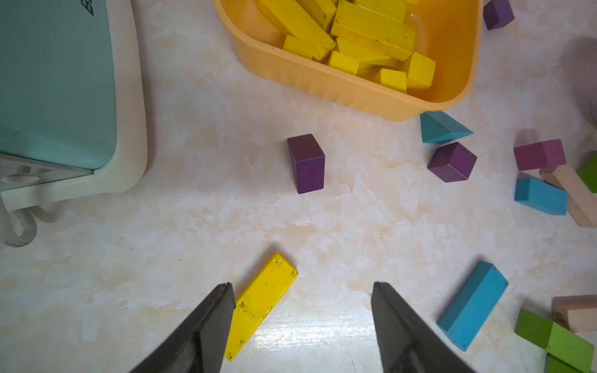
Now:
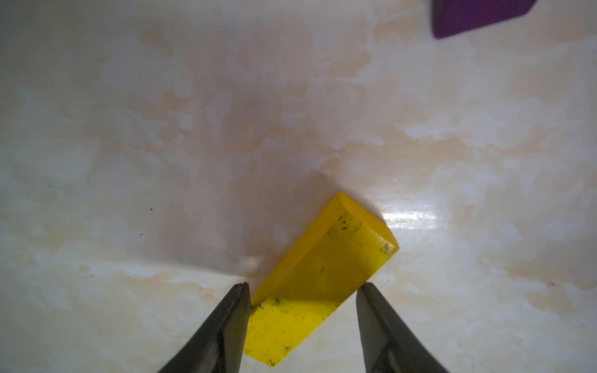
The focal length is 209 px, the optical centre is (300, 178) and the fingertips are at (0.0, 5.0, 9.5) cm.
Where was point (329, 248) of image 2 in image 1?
[269, 271]
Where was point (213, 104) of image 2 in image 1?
[222, 212]
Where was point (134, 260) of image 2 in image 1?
[158, 294]
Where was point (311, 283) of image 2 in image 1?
[260, 291]
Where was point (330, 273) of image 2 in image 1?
[269, 286]
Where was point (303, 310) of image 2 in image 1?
[254, 309]
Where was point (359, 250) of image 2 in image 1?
[282, 273]
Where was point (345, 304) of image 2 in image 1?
[275, 307]
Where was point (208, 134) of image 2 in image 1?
[217, 223]
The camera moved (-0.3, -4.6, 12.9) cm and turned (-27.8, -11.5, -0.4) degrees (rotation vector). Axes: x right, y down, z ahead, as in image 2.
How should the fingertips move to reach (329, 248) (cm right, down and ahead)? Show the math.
In image 1: (269, 271)
Lens distortion: small, but non-square pixels can throw off triangulation
Estimated depth ≈ 8.0 cm
Right of the camera ≈ 1.1 cm
Down from the camera ≈ 2.5 cm
Offset = (right, down, depth) - fingertips = (1.1, 2.5, 8.0) - (0.0, 5.0, 9.5) = (1.1, -2.5, -1.5) cm
Would the fingertips close on that exact spot? no
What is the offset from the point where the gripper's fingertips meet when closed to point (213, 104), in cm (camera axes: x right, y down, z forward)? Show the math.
In image 1: (222, 212)
Lens distortion: small
Corrected for the turn = (222, 212) rotated by (27.8, 11.5, 0.4) degrees = (266, 108)
Parallax in x = 266 - 213 = 53 px
Pixels from centre = 266 - 300 = -34 px
Depth = (focal length × move right - pixels from centre × move ahead) / parallax = (209 × (-0.3) - (-34) × 12.9) / 53 = (-62.7 - (-438.6)) / 53 = 375.9 / 53 = 7.1 cm
Right of the camera = (x - centre x) × depth / focal length = (213 - 300) × 7.1 / 209 = -3.0 cm
Down from the camera = (y - centre y) × depth / focal length = (104 - 178) × 7.1 / 209 = -2.5 cm
Offset = (right, down, depth) - fingertips = (-3.0, -2.5, 7.1) - (0.0, 5.0, 9.5) = (-3.0, -7.5, -2.4) cm
Would the fingertips close on that exact spot? no
